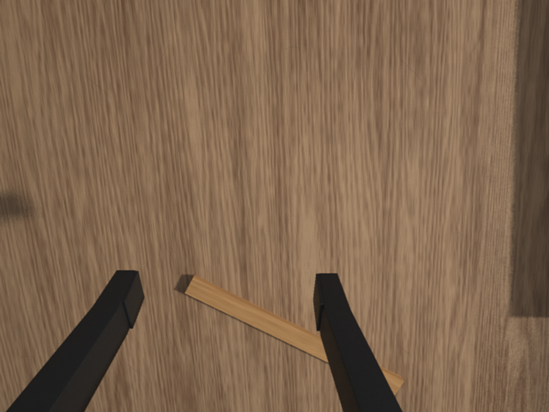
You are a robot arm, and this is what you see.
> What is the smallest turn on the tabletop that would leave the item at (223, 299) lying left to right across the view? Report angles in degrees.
29°
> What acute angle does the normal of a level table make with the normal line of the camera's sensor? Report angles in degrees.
11°
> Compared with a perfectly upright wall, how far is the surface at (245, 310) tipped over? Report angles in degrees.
90°
